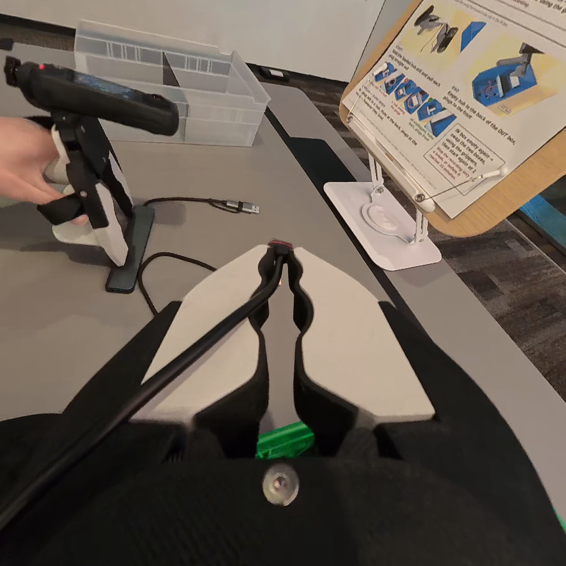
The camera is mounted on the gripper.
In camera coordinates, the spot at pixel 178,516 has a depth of 49 millimetres.
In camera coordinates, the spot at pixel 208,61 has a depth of 625 millimetres.
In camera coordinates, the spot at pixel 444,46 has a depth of 396 millimetres.
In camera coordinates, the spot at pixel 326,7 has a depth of 2674 millimetres.
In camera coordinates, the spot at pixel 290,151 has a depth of 650 millimetres.
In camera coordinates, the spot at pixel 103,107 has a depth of 262 millimetres.
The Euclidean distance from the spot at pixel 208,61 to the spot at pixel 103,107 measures 478 millimetres.
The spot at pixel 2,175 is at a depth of 264 millimetres.
